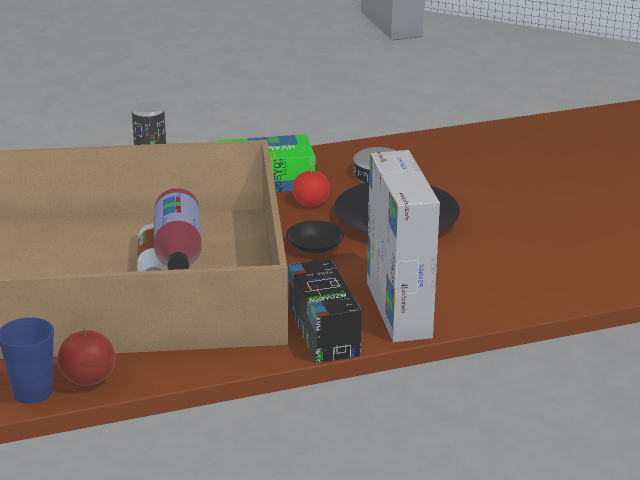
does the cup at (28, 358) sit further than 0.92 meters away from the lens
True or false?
True.
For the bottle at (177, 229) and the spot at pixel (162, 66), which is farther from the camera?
The spot at pixel (162, 66), by depth.
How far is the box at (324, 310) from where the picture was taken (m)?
Roughly 1.83 meters from the viewpoint.
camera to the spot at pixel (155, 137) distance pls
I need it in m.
That's 2.26 meters.
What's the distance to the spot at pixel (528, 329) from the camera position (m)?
1.94 meters or so.
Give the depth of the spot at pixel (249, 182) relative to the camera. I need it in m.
The spot at pixel (249, 182) sits about 2.20 meters away.
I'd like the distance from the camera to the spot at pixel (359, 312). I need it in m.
1.83 meters, roughly.
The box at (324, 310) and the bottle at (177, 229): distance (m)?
Approximately 0.26 meters.
